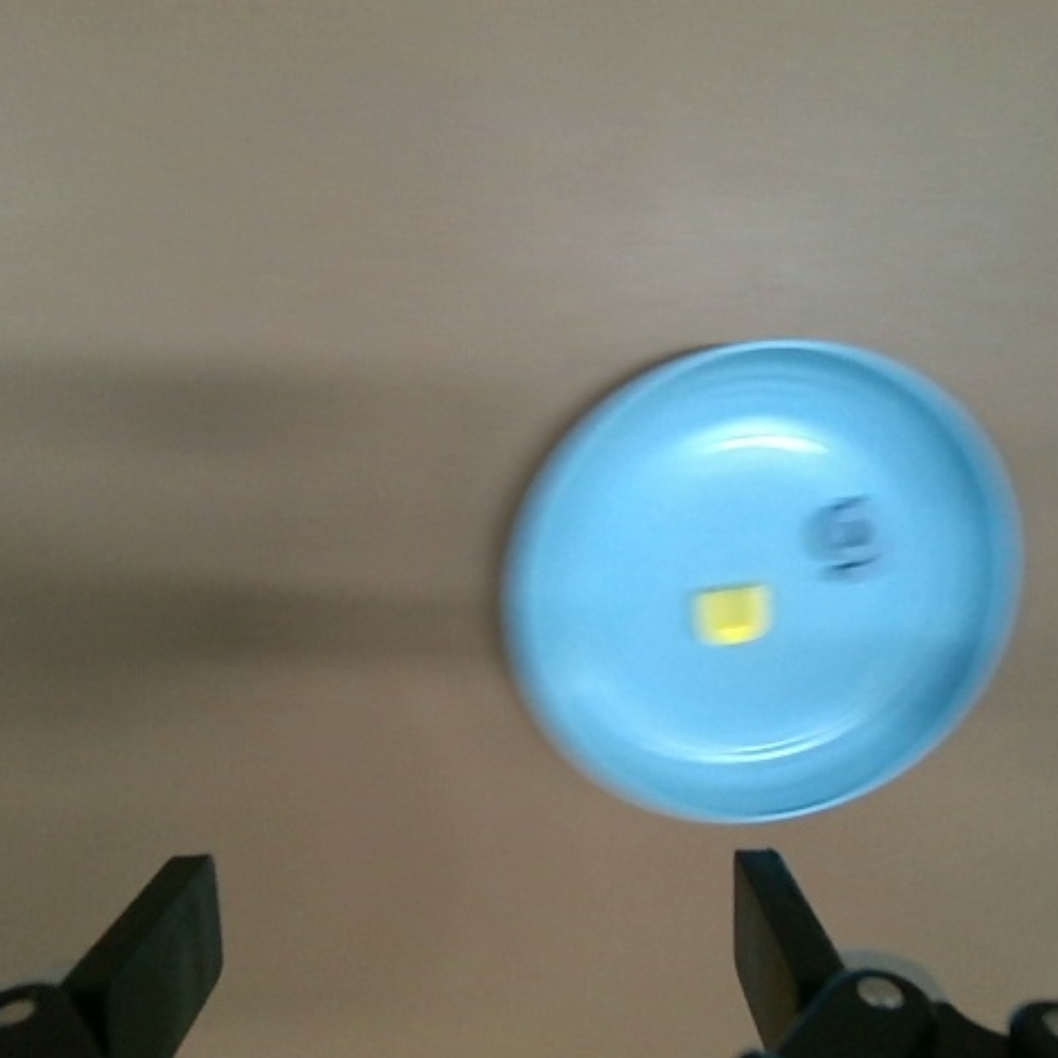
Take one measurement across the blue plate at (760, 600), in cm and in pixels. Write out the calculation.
Physical size ≈ 19.4 cm
Edges: (760, 342), (760, 819)
Size in pixels = 819 - 342 = 477 px
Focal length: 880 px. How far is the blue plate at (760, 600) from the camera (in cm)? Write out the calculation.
Depth = focal length * physical size / size in pixels = 880 * 19.4 / 477 = 35.8 cm
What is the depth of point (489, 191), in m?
0.318
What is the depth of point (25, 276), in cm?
31.6
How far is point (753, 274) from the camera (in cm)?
33.0
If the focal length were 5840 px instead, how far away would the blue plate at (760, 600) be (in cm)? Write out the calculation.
Depth = focal length * physical size / size in pixels = 5840 * 19.4 / 477 = 237.5 cm
